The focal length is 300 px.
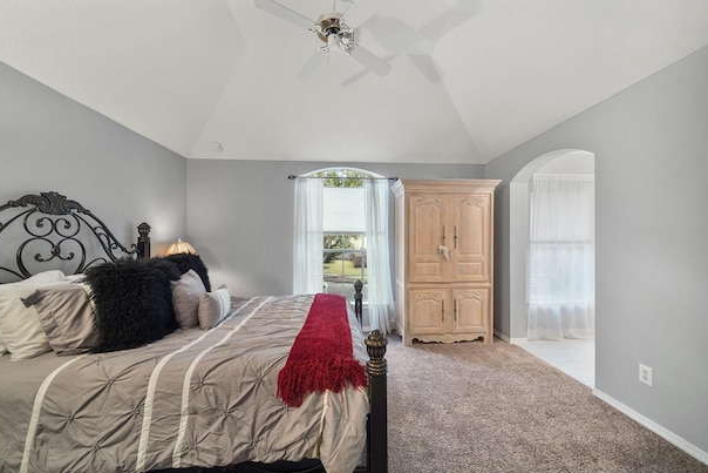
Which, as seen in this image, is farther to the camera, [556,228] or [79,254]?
[556,228]

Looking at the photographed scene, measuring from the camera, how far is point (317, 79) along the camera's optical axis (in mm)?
3138

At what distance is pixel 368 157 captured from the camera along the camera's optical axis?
4089mm

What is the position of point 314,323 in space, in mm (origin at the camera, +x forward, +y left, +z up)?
(2076, 270, -600)

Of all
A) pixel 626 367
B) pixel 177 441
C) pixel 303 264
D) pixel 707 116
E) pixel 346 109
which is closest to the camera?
pixel 177 441

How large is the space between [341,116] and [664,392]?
370 cm

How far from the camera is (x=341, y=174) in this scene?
4.26m

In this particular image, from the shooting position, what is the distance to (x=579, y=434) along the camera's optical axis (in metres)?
2.02

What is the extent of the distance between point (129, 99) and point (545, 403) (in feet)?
14.2

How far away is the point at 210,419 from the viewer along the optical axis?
1.39 meters

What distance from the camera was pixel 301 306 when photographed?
8.60 ft

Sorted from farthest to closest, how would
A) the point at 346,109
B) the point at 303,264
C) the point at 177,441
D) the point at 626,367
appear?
the point at 303,264
the point at 346,109
the point at 626,367
the point at 177,441

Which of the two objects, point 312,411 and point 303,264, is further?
point 303,264

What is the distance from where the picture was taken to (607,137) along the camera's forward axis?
2365 millimetres

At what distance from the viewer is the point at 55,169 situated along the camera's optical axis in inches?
84.7

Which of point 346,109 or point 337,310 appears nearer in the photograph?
point 337,310

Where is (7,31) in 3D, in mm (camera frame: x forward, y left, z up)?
(1729, 1998, 1186)

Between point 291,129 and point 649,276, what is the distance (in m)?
3.68

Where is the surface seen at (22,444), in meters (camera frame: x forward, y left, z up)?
(1.31, 1.42, -0.89)

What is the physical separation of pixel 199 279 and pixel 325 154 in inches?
91.2

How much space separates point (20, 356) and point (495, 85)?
3.88m

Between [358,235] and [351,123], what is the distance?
5.01 feet

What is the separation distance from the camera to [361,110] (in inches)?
137
